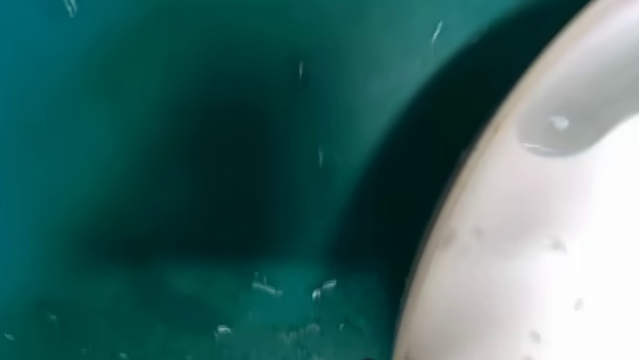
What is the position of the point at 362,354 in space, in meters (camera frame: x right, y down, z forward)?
(0.011, 0.043, 0.127)

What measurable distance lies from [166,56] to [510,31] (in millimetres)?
76

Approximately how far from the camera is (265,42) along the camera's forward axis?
0.114 meters

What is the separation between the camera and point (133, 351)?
0.409 feet

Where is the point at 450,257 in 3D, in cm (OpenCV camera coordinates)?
(2.8, 1.6, 10.6)

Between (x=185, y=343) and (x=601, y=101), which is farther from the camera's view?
(x=185, y=343)

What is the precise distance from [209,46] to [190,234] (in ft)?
0.135

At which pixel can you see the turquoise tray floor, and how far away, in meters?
(117, 234), 0.120 meters

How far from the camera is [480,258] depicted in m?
0.107

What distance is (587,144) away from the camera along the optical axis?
4.18 inches

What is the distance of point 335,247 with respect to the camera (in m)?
0.122

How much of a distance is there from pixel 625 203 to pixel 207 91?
96mm

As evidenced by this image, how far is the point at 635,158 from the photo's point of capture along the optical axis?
0.107 meters

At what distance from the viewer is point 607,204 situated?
0.108 m

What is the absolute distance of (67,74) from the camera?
11.5 cm

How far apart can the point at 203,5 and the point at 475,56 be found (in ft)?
0.197
